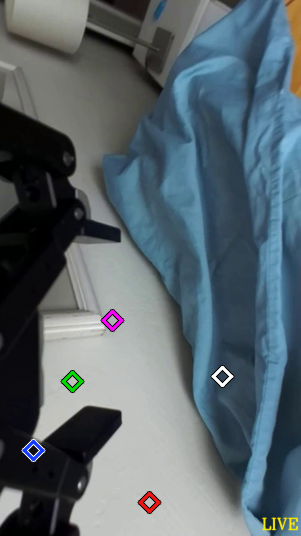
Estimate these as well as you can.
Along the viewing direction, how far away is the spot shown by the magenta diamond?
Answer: 15.7 in
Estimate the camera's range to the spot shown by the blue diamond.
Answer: 3.3 in
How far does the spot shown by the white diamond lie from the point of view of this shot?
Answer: 13.5 in
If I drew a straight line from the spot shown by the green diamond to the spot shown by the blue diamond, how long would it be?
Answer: 10.0 in
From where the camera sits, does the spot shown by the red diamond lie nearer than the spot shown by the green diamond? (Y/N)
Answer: Y
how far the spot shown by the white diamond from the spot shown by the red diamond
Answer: 5.5 in
